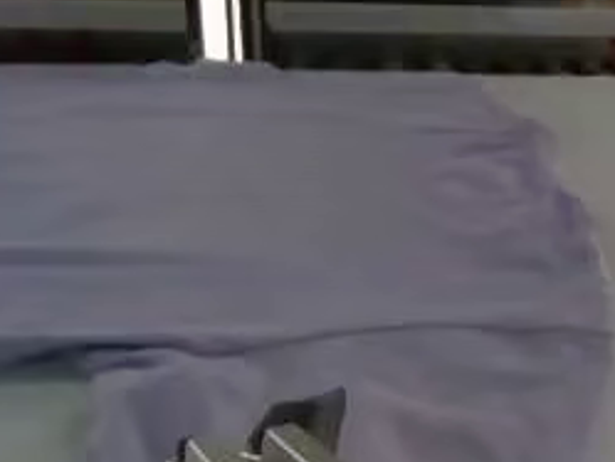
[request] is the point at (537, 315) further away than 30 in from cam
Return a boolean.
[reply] False
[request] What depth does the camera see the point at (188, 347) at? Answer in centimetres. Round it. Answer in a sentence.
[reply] In camera coordinates, the point at (188, 347) has a depth of 35 cm.
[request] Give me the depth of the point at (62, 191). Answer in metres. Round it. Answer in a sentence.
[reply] In camera coordinates, the point at (62, 191) has a depth of 0.48 m.
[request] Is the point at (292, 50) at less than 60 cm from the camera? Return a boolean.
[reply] False
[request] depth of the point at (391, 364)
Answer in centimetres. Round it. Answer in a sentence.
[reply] The estimated depth of the point at (391, 364) from the camera is 33 cm.
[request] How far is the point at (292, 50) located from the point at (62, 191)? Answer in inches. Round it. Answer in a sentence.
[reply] Going straight from the point at (292, 50) to the point at (62, 191) covers 38 in.
